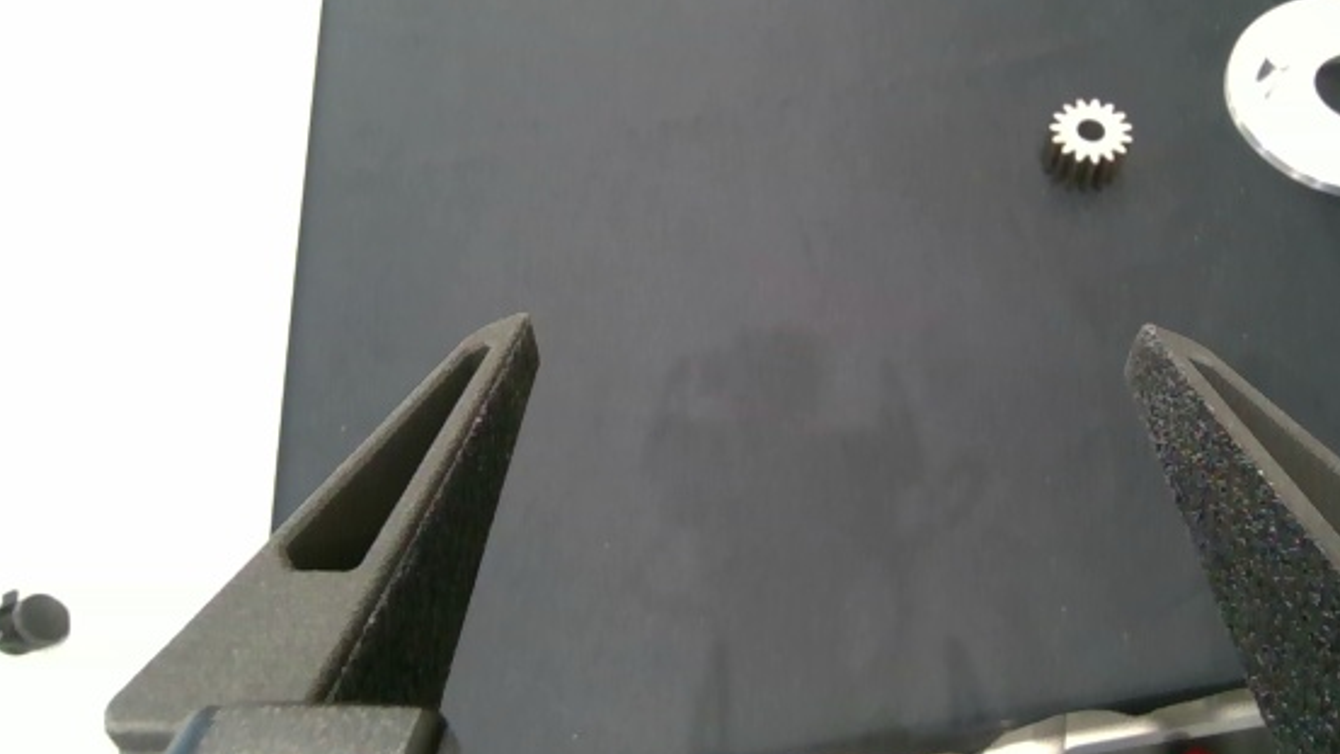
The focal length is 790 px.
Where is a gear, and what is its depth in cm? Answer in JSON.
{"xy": [1089, 134], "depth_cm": 42.8}
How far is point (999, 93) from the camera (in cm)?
46.3
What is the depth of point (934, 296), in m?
0.416
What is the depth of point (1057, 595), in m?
0.355
